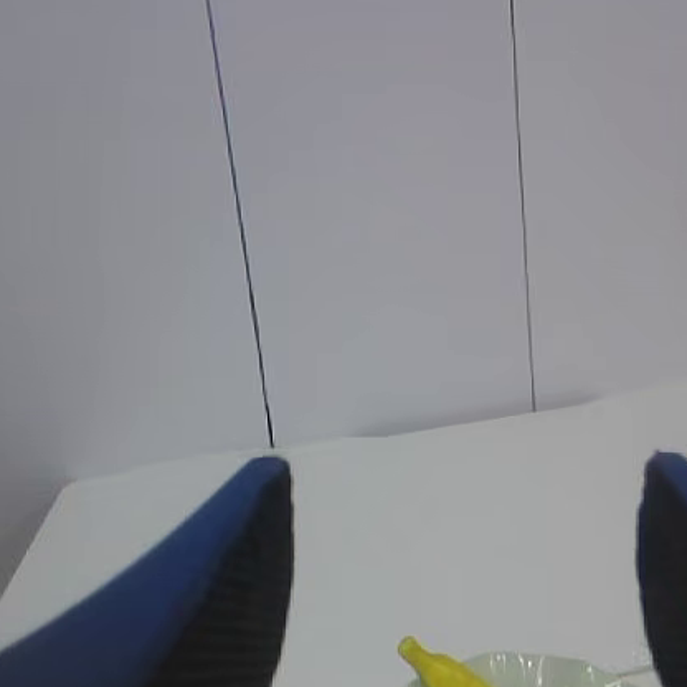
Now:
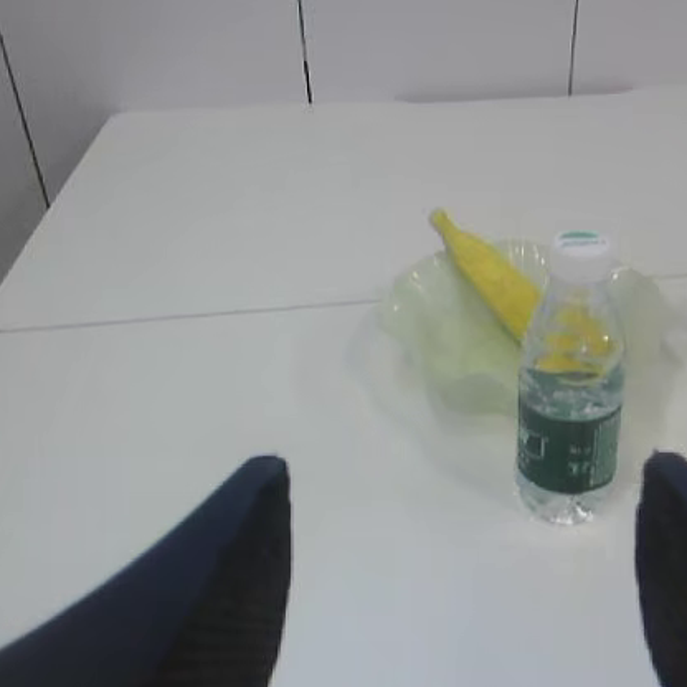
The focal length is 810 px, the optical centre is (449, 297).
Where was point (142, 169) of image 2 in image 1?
[90, 556]
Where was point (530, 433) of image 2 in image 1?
out of view
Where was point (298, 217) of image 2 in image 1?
hidden
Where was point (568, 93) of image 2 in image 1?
[533, 408]
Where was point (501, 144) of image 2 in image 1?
[470, 482]
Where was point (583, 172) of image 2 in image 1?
[559, 514]
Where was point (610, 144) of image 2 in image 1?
[582, 473]
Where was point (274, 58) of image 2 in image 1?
[235, 406]
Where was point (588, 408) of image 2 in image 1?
out of view
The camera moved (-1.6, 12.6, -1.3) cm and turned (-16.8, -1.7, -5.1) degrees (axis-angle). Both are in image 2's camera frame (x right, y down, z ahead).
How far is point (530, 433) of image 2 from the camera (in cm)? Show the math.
Same point in image 1: out of view, so can't triangulate
Depth ≈ 46.1 cm
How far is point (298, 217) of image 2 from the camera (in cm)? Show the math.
Same point in image 1: hidden, so can't triangulate
Depth ≈ 84.5 cm
